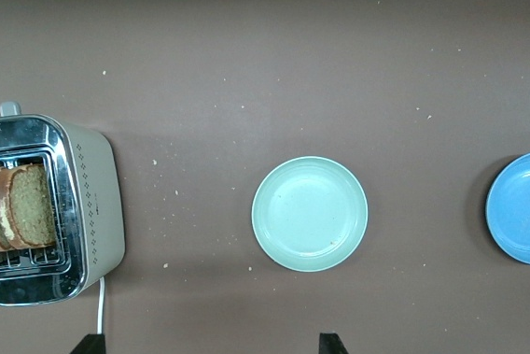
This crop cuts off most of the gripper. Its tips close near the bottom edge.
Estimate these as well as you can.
which direction should the robot hand go, and how much, to face the slice seen at x=22, y=197 straight on
I'd say 0.250 m to the left and 0.046 m up.
which direction should the robot hand go, and how much, to face the toaster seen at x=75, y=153 straight on
I'd say 0.203 m to the left and 0.101 m up.
Looking down the gripper's axis, how far ahead of the tips is the slice seen at x=22, y=197?
Roughly 0.278 m.
how far ahead of the gripper tips is the toaster along its axis
Around 0.321 m to go.
